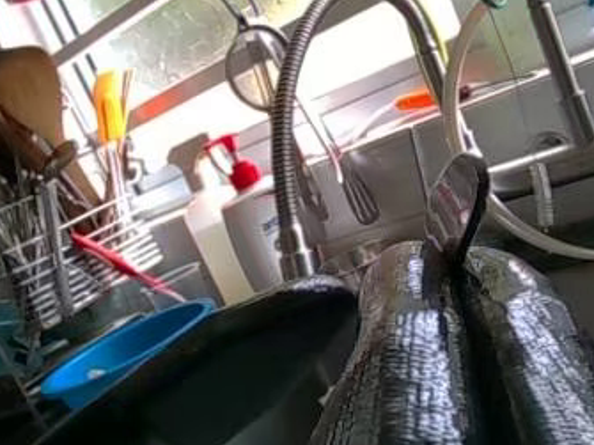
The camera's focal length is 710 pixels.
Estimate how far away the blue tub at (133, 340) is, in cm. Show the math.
Actual span ~ 15.1 cm
Edges: (54, 398), (186, 302)
Span in the image = sqrt((186 - 54)**2 + (398 - 302)**2) = 163 px
Depth = focal length * actual span / span in the image = 710 * 15.1 / 163 = 65.8 cm
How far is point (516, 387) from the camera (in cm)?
6.6
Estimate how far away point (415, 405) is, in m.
0.062
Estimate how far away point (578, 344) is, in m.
0.072
